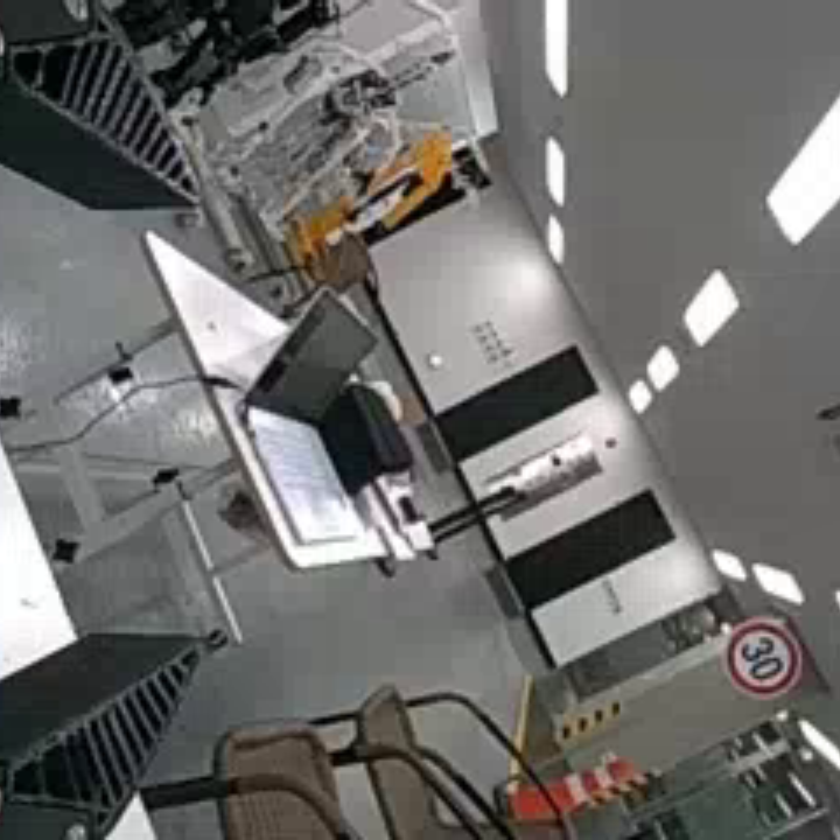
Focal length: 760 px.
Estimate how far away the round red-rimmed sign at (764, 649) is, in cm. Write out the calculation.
True size ≈ 46.1 cm
Edge pixels: (764, 621), (764, 698)
Apparent size = 698 − 621 = 77 px
Depth = focal length × true size / apparent size = 760 × 46.1 / 77 = 455.0 cm
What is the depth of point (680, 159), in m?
4.678
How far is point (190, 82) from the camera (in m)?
3.150
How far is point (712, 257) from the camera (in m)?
4.951
